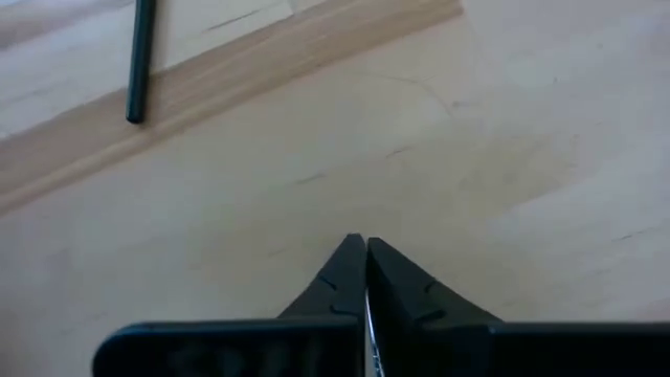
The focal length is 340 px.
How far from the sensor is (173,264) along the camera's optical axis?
0.11 meters

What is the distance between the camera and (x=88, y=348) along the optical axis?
10.8 cm

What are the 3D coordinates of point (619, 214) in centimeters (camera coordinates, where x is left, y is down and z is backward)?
(-8.4, 0.7, -10.0)

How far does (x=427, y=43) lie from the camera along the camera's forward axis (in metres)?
0.10

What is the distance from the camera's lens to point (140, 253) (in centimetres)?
10.8

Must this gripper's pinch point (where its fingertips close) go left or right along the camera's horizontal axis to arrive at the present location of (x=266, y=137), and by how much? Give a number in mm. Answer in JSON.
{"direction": "left", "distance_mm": 33}

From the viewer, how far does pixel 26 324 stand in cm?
11.0

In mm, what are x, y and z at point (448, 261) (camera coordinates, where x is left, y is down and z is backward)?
(-33, 21, -102)

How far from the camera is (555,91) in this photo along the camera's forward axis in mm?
102

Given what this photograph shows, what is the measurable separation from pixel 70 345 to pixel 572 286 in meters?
0.16

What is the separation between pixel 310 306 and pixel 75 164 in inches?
3.90

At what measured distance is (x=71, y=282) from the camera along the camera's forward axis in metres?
0.11

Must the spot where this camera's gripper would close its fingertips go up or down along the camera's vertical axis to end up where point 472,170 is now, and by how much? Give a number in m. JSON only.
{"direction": "up", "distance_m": 0.026}

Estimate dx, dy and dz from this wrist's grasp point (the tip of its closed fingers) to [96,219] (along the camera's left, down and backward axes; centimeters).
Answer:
(8.9, -1.0, 0.0)

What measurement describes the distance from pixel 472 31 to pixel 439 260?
0.234 ft

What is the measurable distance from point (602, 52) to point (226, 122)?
11.8cm

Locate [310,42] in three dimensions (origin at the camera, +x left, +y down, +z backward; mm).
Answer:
(9, -47, -107)

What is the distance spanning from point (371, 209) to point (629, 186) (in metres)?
0.08

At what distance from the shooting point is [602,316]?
0.10 m

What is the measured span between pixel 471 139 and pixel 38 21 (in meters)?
0.15

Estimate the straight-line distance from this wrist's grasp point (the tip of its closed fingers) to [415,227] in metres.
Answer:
0.02

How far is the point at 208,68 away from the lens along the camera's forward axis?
10.9 centimetres
